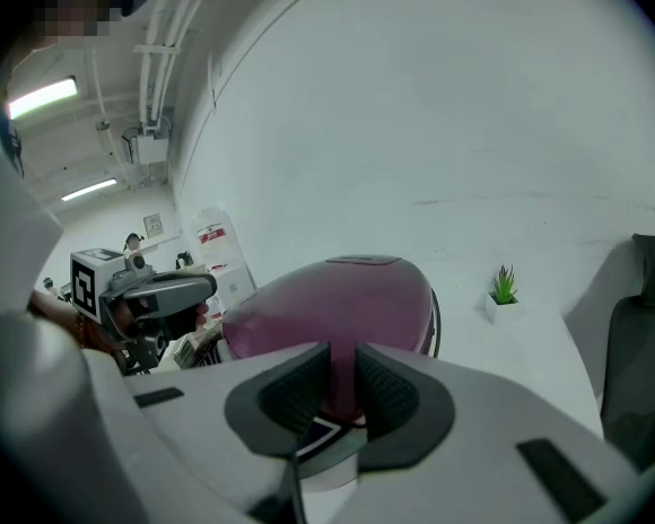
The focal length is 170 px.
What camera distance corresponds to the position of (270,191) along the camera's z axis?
78.1 cm

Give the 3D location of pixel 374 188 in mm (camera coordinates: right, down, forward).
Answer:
(137, -220, 466)

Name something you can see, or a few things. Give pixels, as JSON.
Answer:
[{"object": "maroon lid", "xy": [339, 298]}]

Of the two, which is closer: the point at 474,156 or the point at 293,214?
the point at 474,156

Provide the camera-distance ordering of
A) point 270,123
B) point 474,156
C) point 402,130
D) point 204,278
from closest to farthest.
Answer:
point 204,278, point 474,156, point 402,130, point 270,123

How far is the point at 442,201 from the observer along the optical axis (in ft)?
1.189

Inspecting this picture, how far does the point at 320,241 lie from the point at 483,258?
557mm

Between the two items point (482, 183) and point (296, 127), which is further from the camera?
point (296, 127)

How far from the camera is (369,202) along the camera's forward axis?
1.615 feet

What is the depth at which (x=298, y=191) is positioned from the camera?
26.12 inches

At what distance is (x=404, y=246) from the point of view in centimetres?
47.1

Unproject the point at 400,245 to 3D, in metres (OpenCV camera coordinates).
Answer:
(0.217, -0.048, 0.479)

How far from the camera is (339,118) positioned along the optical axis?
0.441 meters

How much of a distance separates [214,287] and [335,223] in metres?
0.483

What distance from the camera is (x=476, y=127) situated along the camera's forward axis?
24.1 centimetres

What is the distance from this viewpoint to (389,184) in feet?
1.424

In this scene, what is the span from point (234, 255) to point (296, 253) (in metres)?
0.725

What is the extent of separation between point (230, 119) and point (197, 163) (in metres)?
1.044
